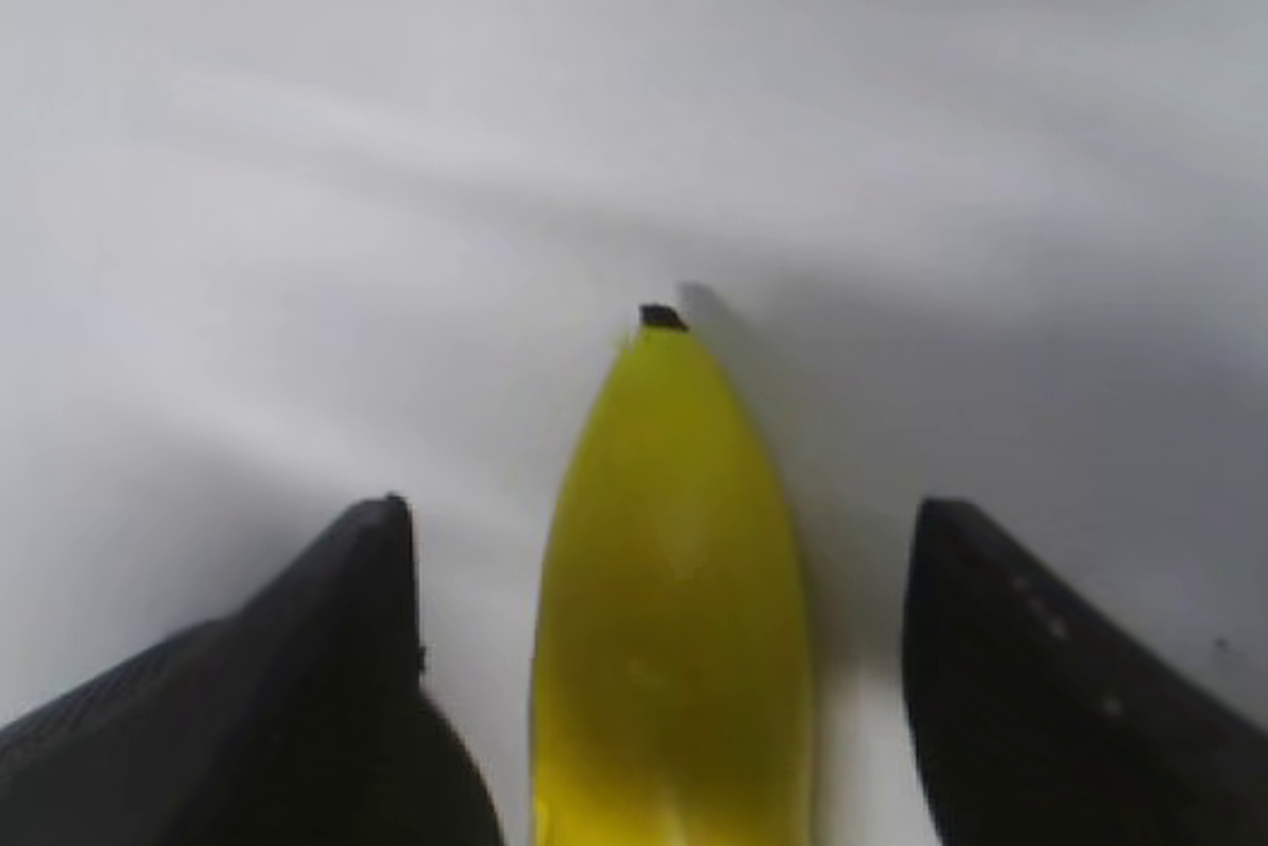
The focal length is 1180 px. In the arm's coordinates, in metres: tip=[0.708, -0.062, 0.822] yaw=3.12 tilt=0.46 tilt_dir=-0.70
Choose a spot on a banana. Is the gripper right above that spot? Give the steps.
Banana: pixel (676, 637)
Where the gripper would land: (697, 576)
Gap right in the picture ≈ -0.002 m
Gap up in the picture ≈ -0.006 m
Picture right, in the arm's axes = (cos(yaw), sin(yaw)) = (cos(3.12), sin(3.12)) = (-1.000, 0.022)
Picture up, in the arm's axes = (-sin(yaw), cos(yaw)) = (-0.022, -1.000)
Move = gap right * picture right + gap up * picture up = -0.002 * (-1.000, 0.022) + (-0.006) * (-0.022, -1.000) = (0.002, 0.006) m
Target = tip + move = (0.708, -0.062) + (0.002, 0.006) = (0.710, -0.056) m
Length of the move = sqrt(0.002^2 + 0.006^2) = 0.006 m
Lined up (within 0.02 m)? 0.006 < 0.02, so yes
